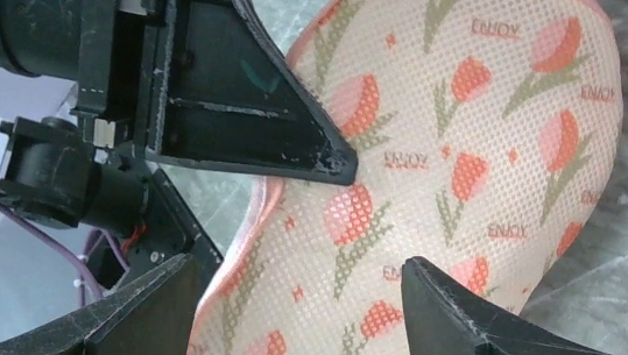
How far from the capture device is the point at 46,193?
1.388 feet

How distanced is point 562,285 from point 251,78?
0.211 metres

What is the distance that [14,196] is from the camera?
0.415 m

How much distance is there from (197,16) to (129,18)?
2.4 cm

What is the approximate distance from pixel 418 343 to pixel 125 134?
12.3 centimetres

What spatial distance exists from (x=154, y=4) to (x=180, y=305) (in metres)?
0.101

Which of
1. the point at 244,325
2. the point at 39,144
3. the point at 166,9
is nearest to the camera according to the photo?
the point at 166,9

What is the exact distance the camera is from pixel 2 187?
1.341 feet

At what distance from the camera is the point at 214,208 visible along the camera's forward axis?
0.476 m

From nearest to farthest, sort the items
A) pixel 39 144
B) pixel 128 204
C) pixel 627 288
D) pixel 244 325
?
pixel 244 325 < pixel 627 288 < pixel 39 144 < pixel 128 204

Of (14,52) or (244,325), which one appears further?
(244,325)

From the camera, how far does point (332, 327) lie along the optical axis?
0.217 metres

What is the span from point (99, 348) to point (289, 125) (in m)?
0.131

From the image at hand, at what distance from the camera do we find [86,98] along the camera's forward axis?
0.559 ft

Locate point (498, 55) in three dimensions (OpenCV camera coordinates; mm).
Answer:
(81, -54, 224)

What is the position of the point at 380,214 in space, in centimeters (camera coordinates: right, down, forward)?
(2.9, 1.6, 21.9)

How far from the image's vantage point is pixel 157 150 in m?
0.188

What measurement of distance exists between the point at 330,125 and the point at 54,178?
1.055ft

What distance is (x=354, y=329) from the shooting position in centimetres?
21.9

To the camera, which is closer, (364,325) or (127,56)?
(127,56)

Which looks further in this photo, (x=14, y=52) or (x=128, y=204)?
(x=128, y=204)

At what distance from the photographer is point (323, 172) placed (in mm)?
207

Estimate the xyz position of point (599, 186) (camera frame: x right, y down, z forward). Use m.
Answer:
(0.140, 0.005, 0.245)
